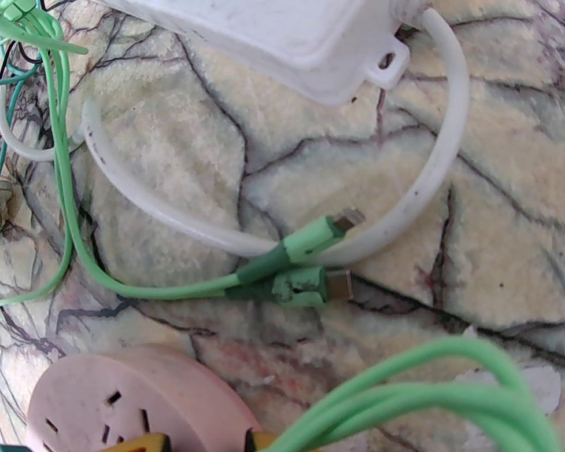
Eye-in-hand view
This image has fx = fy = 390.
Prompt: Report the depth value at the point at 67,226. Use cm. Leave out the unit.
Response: 15.4

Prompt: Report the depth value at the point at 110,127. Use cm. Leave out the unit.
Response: 15.6

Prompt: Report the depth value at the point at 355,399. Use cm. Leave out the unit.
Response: 6.7

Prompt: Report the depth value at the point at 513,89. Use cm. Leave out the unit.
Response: 9.2

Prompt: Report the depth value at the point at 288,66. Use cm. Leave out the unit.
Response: 9.1

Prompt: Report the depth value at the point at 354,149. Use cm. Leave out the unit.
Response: 11.1

